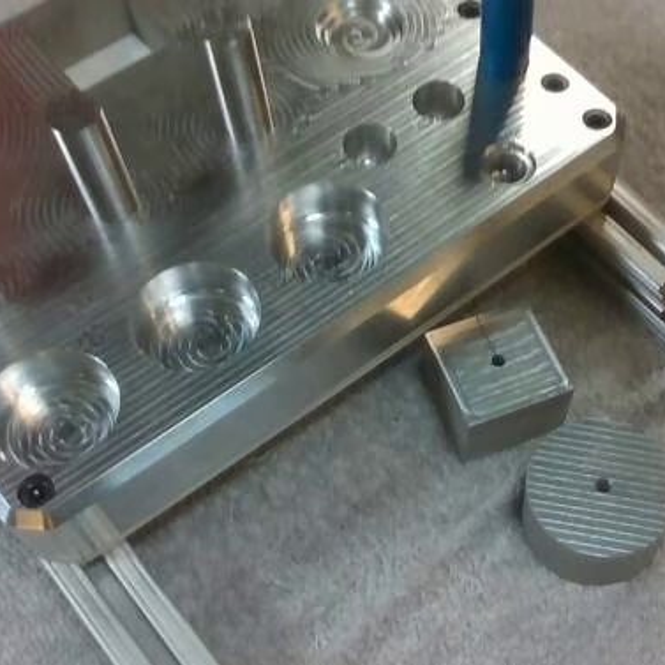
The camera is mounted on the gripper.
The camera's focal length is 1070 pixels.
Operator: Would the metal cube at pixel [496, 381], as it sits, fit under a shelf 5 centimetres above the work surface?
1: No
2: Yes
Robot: 2
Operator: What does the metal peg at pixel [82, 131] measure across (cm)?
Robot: 1.6 centimetres.
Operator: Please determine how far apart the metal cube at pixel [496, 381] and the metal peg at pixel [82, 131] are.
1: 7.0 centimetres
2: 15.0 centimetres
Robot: 2
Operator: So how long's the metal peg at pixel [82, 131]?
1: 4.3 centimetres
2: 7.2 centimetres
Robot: 1
